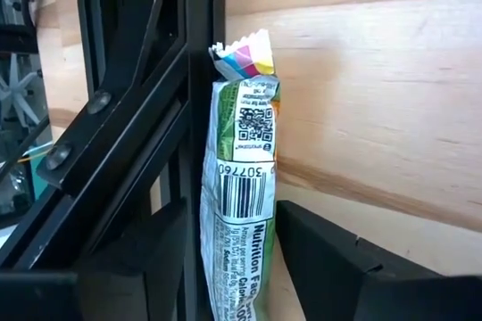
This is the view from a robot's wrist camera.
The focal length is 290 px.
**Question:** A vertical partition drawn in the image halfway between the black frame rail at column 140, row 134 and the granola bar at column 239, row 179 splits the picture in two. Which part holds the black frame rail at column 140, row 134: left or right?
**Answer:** left

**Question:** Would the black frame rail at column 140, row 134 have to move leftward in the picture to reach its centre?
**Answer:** no

